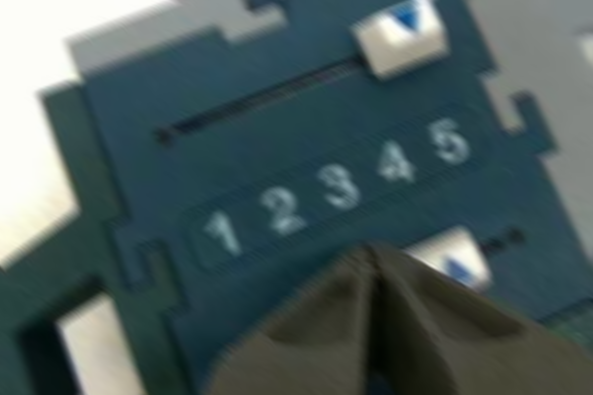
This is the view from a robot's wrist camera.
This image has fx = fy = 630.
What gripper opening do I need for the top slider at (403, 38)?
0.8in
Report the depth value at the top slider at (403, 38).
5.8in
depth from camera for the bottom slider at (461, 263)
5.7in
